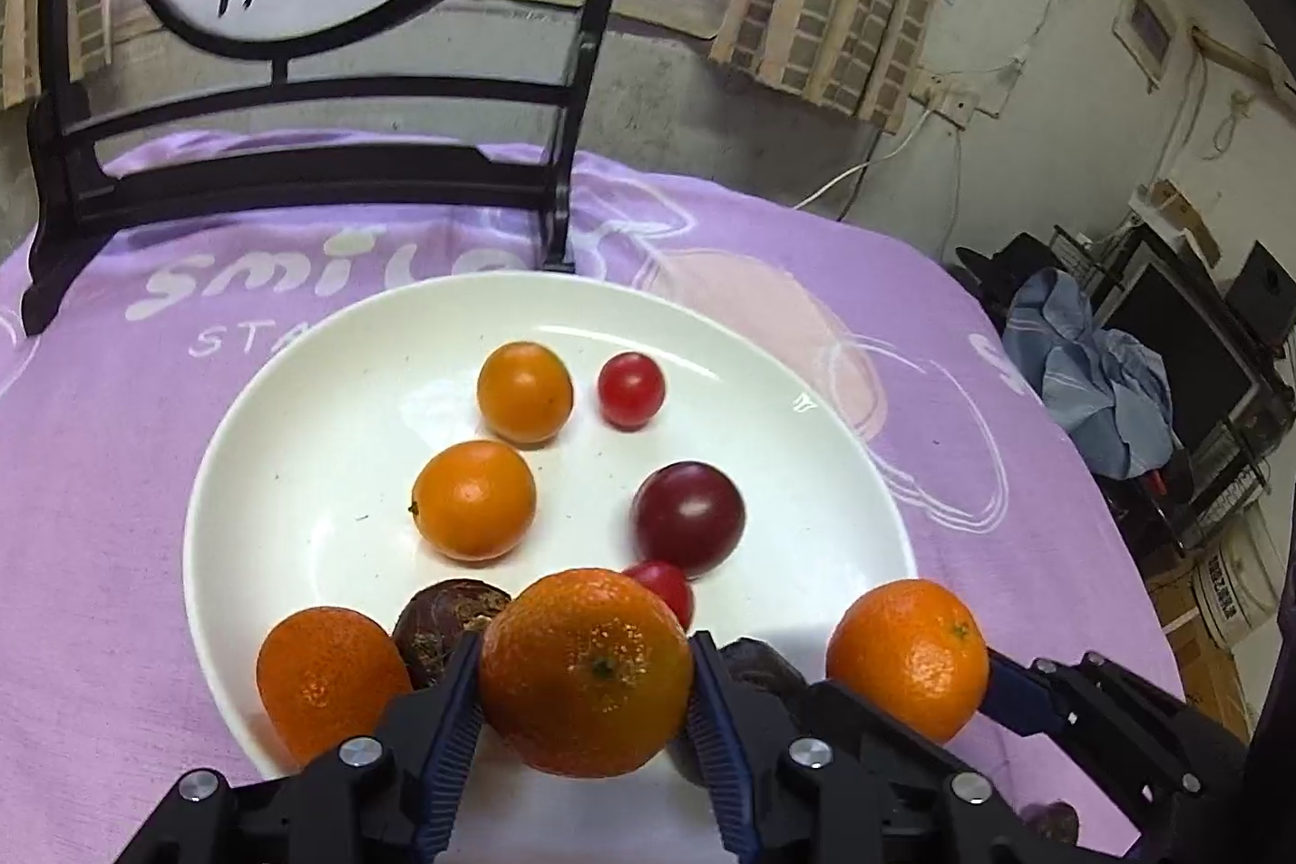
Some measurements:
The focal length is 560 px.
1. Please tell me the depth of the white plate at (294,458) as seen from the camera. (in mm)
184 millimeters
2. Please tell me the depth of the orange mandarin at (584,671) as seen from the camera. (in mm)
95 millimeters
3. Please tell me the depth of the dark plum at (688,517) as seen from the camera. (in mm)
173 millimeters
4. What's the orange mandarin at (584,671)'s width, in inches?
1.6 inches
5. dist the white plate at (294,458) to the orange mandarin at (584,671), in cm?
14.7 centimeters
